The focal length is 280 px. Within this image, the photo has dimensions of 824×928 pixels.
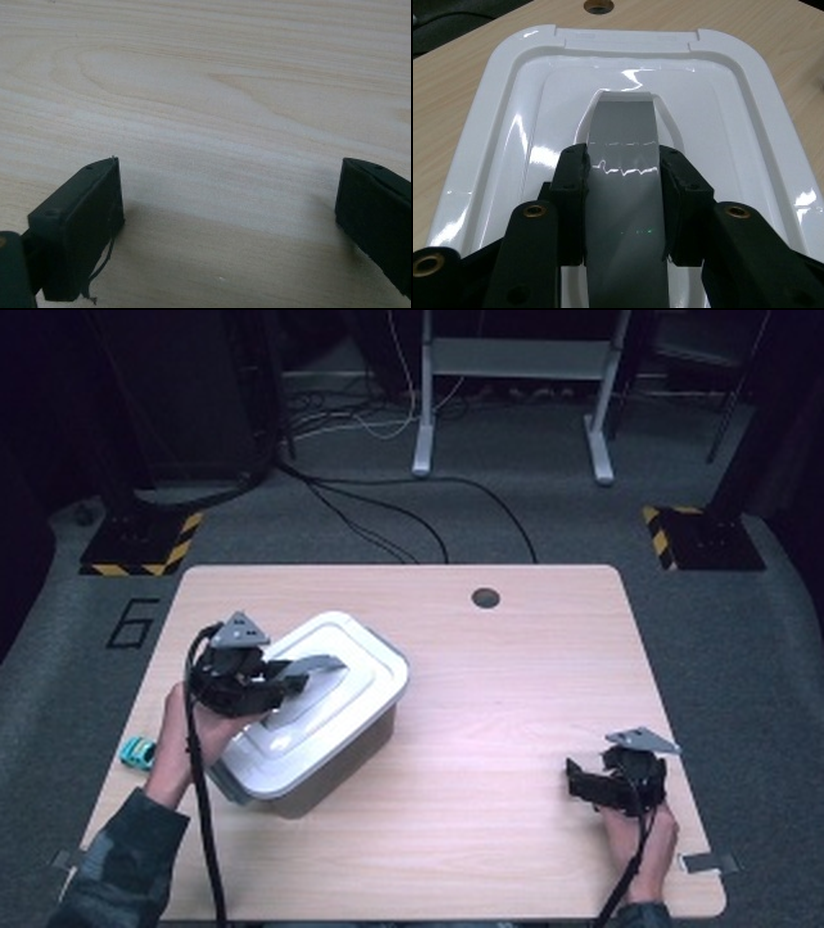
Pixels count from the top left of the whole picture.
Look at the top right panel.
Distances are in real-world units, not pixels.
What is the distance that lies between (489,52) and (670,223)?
39.0 cm

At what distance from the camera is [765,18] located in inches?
17.74

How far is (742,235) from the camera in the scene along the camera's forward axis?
6.5 cm

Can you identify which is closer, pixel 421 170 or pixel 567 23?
pixel 421 170

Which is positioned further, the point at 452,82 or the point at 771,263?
the point at 452,82

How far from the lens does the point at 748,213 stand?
74mm

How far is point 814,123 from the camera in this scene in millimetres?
349

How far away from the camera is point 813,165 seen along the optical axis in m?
0.318

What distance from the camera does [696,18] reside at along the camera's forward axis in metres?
0.441

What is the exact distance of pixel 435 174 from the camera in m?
0.278

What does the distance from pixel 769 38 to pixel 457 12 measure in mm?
1613

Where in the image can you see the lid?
[515, 128]

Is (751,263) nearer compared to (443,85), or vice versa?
(751,263)

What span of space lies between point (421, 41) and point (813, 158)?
1.654m

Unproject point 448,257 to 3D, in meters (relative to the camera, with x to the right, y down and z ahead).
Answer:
(-0.038, 0.023, 0.058)

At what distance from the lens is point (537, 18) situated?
1.385 ft

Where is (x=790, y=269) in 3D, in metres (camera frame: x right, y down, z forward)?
(0.033, 0.022, 0.056)
